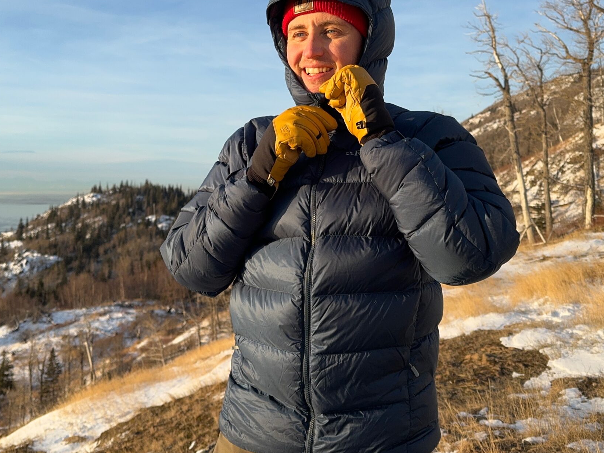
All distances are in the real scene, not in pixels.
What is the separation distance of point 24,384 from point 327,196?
81.3 meters

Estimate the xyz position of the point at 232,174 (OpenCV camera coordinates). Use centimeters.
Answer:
(-30, -23, 204)

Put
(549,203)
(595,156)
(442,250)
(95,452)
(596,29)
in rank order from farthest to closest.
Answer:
(595,156) > (549,203) > (596,29) > (95,452) > (442,250)

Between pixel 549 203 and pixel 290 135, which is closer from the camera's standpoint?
pixel 290 135

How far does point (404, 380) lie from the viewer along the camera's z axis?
1754 millimetres

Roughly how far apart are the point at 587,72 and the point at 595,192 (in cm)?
863

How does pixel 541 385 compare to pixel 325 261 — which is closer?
pixel 325 261

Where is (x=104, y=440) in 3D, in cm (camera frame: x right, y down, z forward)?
(-331, 357, 817)

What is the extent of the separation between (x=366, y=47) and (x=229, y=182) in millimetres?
825

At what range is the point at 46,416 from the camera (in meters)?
13.9

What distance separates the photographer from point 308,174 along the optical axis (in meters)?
1.87

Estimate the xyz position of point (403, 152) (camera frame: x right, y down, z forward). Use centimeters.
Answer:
(36, -26, 162)

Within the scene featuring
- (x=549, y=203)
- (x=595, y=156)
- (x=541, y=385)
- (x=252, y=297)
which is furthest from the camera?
(x=595, y=156)

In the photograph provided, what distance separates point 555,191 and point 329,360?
45.2 m

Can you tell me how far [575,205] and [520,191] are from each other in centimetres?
1883

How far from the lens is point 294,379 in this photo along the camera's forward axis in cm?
176

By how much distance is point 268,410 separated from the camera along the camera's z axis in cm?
182

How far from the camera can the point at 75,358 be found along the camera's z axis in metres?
80.2

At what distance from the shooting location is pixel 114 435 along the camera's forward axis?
8.21 meters

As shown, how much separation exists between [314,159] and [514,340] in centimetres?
654

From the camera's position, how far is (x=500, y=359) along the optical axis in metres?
6.54

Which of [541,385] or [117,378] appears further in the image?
[117,378]

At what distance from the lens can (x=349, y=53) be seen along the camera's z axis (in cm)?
201
